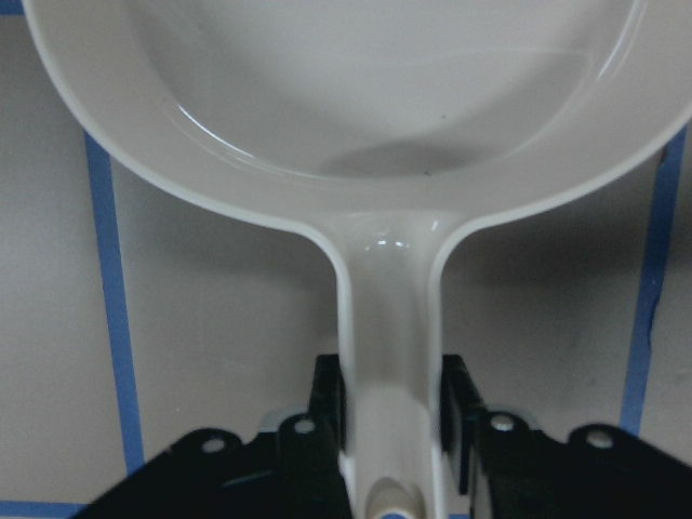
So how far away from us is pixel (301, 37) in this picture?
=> 193 mm.
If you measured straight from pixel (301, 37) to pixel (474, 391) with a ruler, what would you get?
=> 144 mm.
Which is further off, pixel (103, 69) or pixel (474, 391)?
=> Pixel (103, 69).
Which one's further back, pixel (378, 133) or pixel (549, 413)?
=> Pixel (549, 413).
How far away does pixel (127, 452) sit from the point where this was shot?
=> 249 mm.
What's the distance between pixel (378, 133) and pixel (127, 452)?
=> 196 mm.
